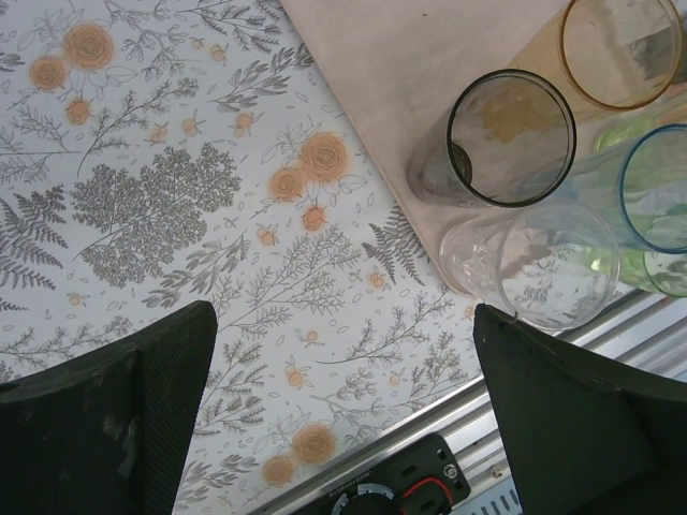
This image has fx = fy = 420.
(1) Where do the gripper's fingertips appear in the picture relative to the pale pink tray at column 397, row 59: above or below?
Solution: In the picture, the gripper's fingertips are below the pale pink tray at column 397, row 59.
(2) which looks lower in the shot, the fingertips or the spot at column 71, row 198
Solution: The fingertips are lower in the shot.
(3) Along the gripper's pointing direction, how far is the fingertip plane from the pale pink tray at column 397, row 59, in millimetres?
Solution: The axial distance from the jaws to the pale pink tray at column 397, row 59 is 304 mm.
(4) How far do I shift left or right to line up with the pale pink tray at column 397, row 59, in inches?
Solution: In the left-right direction, the pale pink tray at column 397, row 59 is displaced from the claw by 1.9 in right.
